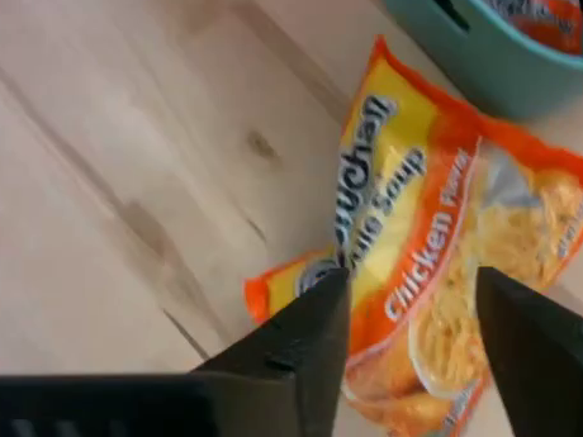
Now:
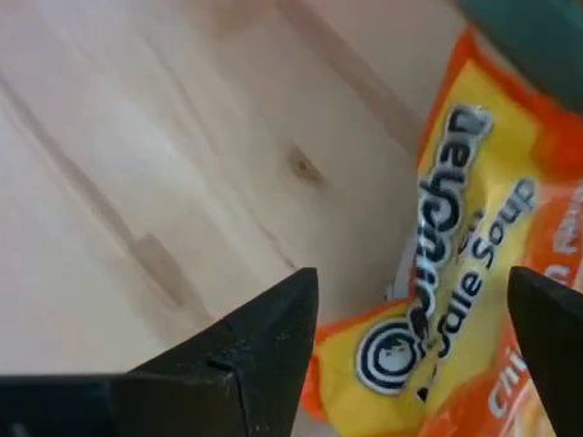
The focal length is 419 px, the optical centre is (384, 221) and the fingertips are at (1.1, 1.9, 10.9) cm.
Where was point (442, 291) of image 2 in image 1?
[354, 232]
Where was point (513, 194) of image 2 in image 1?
[406, 160]
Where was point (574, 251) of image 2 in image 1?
[455, 203]
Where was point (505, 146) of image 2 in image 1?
[403, 125]
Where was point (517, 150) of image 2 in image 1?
[414, 128]
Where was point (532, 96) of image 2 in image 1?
[431, 87]
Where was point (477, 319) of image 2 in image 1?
[376, 251]
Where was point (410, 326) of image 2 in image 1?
[335, 262]
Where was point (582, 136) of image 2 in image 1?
[468, 117]
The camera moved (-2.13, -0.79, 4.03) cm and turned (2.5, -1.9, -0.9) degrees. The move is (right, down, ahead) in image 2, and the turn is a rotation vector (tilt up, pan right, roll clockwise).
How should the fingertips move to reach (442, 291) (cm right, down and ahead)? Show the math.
Match in image 1: (354, 232)
Lens distortion: small
With the camera's turn undone = (354, 232) rotated by (-2.5, 1.9, 0.9) degrees = (368, 250)
Shift in x = 368 - 442 = -74 px
Pixels from centre = 368 - 384 = -16 px
Depth = (focal length × move right - pixels from centre × move ahead) / shift = (419 × (-2.13) - (-16) × 4.03) / (-74) = (-892.47 - (-64.48)) / (-74) = -827.99 / (-74) = 11.2 cm
Right of the camera = (x - centre x) × depth / focal length = (442 - 384) × 11.2 / 419 = 1.6 cm
Down from the camera = (y - centre y) × depth / focal length = (291 - 221) × 11.2 / 419 = 1.9 cm
From the fingertips = (right, down, depth) - fingertips = (1.6, 1.9, 11.2) - (1.1, 1.9, 10.9) = (0.5, 0.0, 0.3) cm
Would closing now pinch that exact spot? yes
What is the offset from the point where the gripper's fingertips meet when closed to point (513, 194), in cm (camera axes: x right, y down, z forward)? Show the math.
Match in image 1: (406, 160)
Lens distortion: small
With the camera's turn undone = (406, 160) rotated by (-2.5, 1.9, 0.9) degrees = (421, 179)
Shift in x = 421 - 513 = -92 px
Pixels from centre = 421 - 384 = 37 px
Depth = (focal length × move right - pixels from centre × move ahead) / shift = (419 × (-2.13) - 37 × 4.03) / (-92) = (-892.47 - 149.11) / (-92) = -1041.58 / (-92) = 11.3 cm
Right of the camera = (x - centre x) × depth / focal length = (513 - 384) × 11.3 / 419 = 3.5 cm
Down from the camera = (y - centre y) × depth / focal length = (194 - 221) × 11.3 / 419 = -0.7 cm
From the fingertips = (right, down, depth) - fingertips = (3.5, -0.7, 11.3) - (1.1, 1.9, 10.9) = (2.4, -2.6, 0.4) cm
Would closing now pinch that exact spot? no
